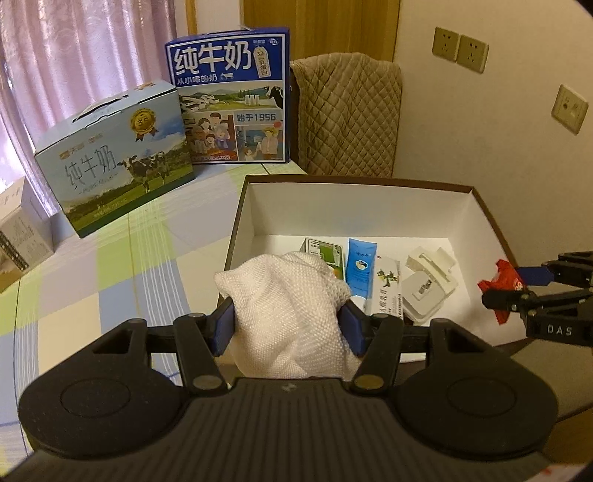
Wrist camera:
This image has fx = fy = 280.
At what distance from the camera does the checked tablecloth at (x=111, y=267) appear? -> 393 mm.
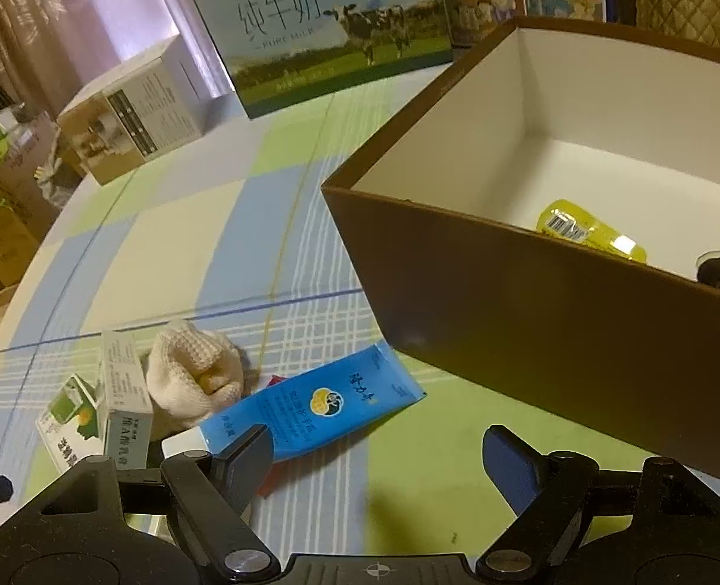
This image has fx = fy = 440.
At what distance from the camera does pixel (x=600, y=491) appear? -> 75 mm.
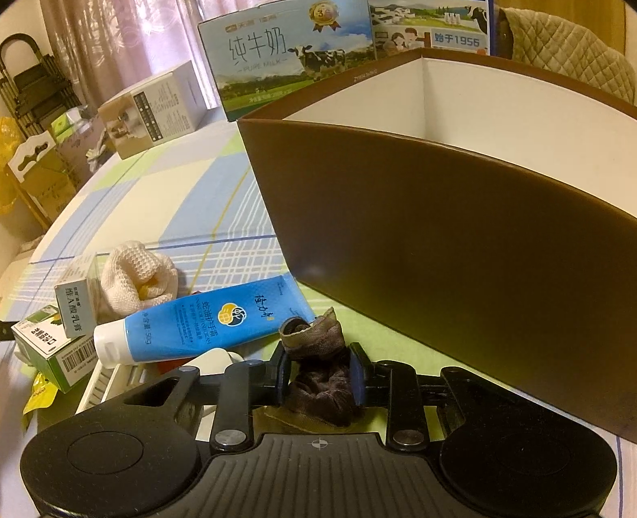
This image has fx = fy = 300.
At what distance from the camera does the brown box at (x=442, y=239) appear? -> 105 mm.
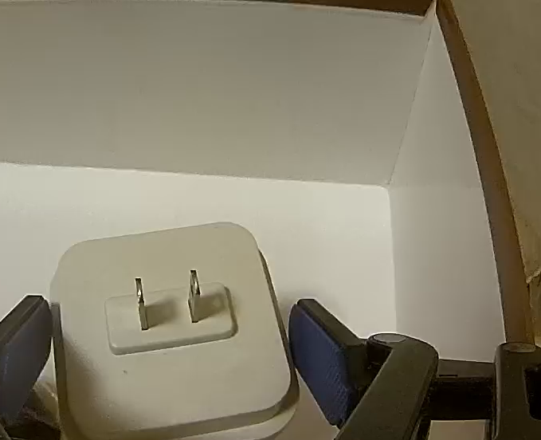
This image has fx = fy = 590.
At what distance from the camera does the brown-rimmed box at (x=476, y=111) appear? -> 174 mm.
